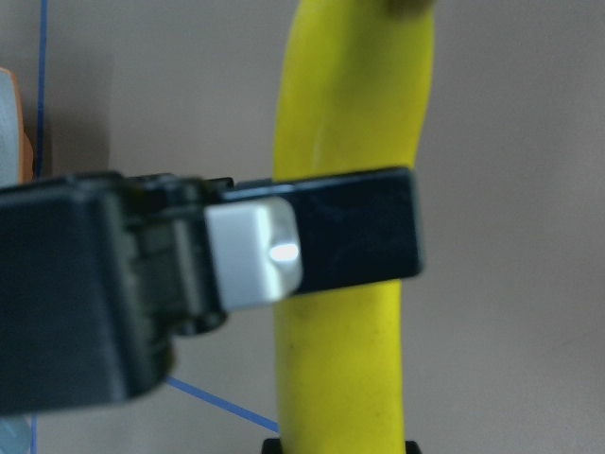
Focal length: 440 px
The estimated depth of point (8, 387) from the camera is 7.4 centimeters.
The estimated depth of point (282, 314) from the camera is 12.6 centimeters.
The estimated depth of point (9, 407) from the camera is 7.4 centimeters.
